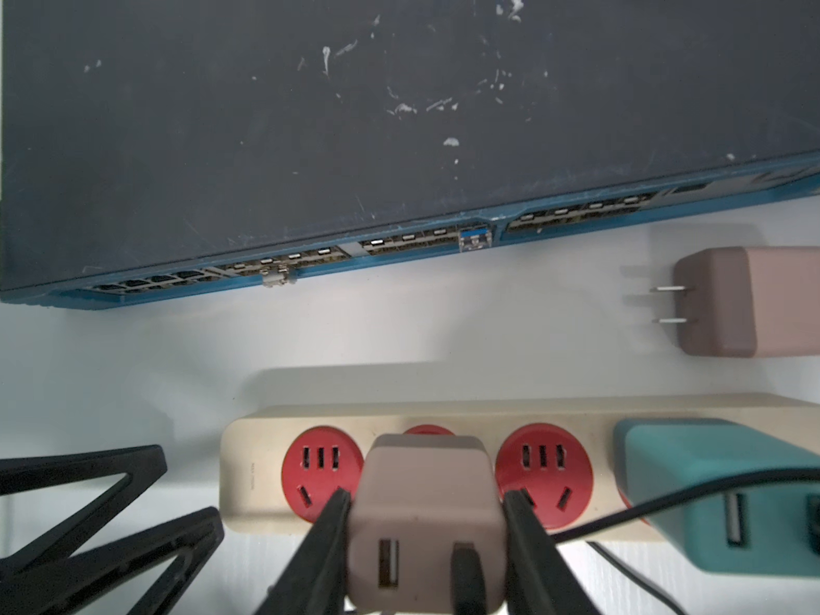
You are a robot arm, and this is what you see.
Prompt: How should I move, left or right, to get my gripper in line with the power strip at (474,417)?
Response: Looks like right.

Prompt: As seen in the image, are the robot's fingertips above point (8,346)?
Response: No.

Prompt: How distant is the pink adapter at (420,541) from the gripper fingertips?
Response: About 1.2 cm from the pink adapter at (420,541).

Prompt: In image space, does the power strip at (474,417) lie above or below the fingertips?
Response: The power strip at (474,417) appears above the fingertips in the photo.

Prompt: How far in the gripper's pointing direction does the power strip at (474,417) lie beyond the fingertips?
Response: Roughly 4.8 cm ahead of the tips.

